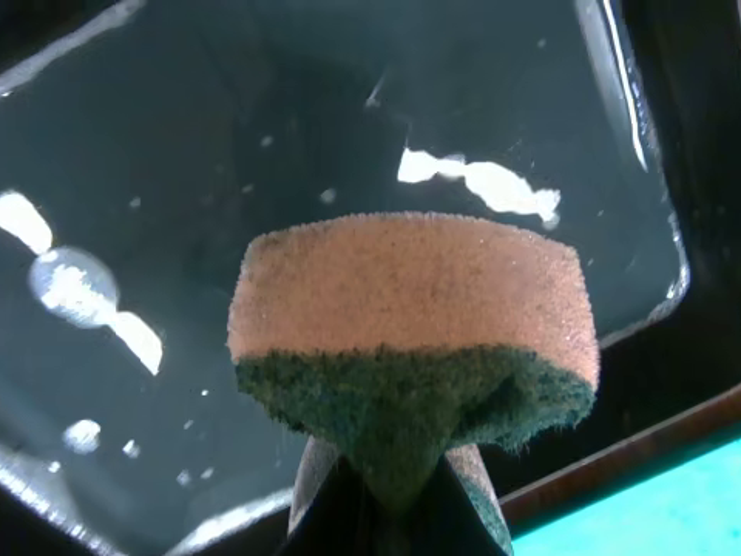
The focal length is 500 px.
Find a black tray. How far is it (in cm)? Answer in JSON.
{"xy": [693, 260], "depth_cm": 17.4}
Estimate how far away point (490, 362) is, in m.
0.064
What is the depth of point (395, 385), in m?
0.063
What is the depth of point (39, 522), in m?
0.188
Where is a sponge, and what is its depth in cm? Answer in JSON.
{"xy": [412, 339], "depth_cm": 6.2}
